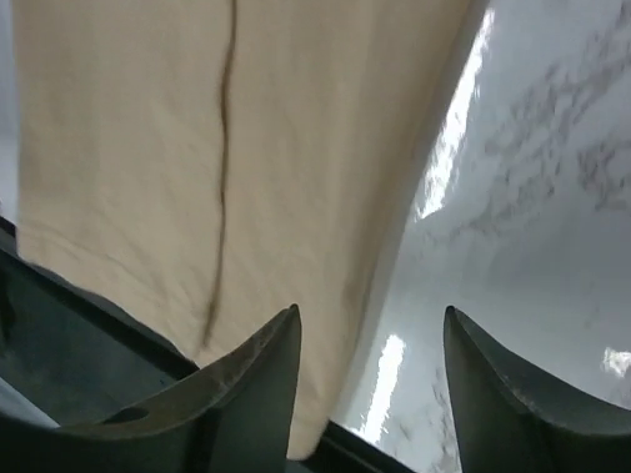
If an object at the centre and the white marble at pixel column 595, row 214 were listed from right to left, would the white marble at pixel column 595, row 214 be listed after or before the centre object?
Before
If the white marble at pixel column 595, row 214 were pushed a little toward the left edge of the frame, would it get farther from the centre?
No
